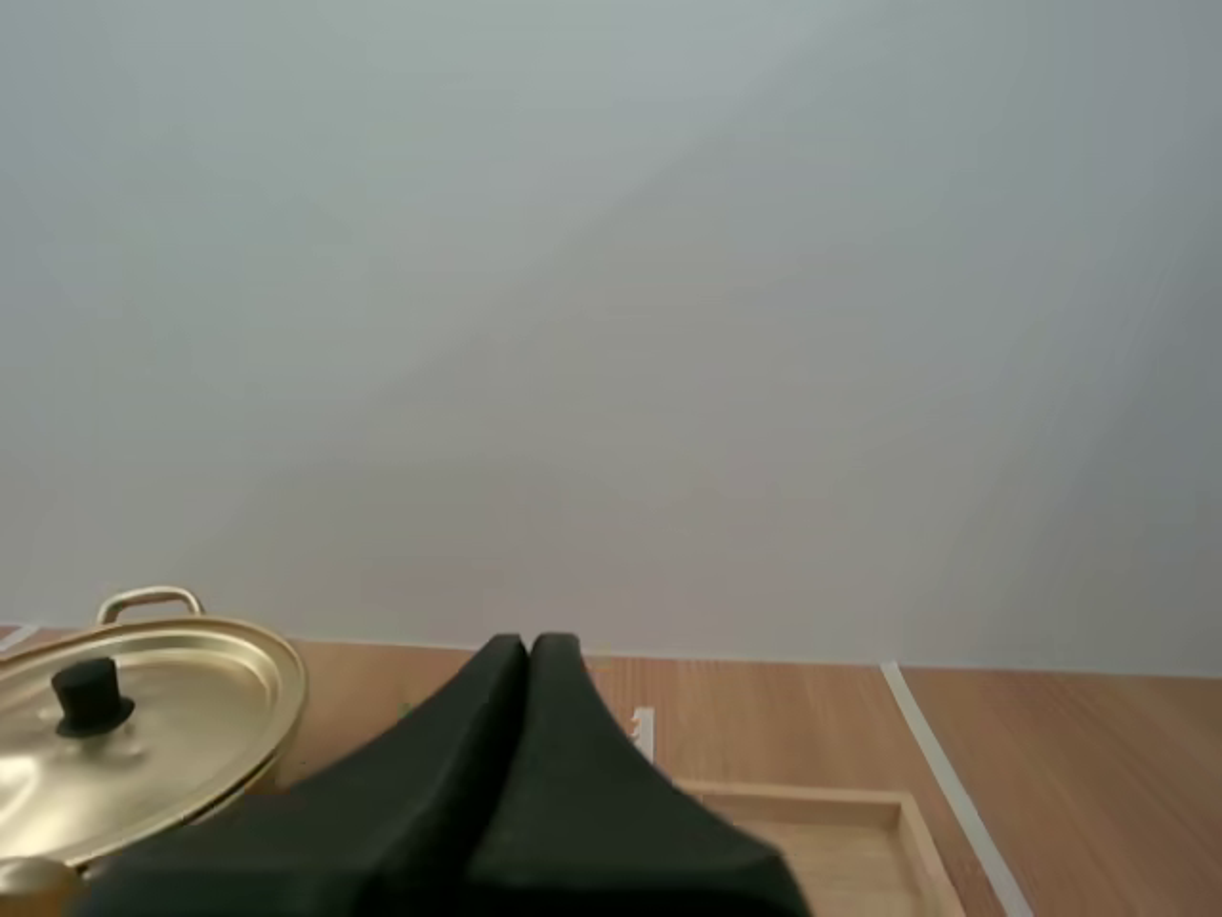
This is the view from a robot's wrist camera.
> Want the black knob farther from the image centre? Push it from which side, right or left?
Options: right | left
right
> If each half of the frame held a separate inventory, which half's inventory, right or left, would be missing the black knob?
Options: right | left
right
